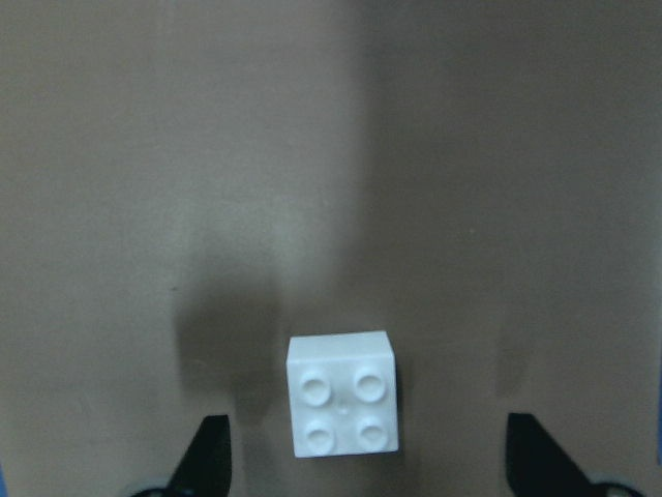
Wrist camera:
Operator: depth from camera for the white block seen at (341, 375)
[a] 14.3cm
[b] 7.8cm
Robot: a
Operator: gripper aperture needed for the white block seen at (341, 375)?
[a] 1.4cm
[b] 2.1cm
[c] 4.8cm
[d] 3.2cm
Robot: d
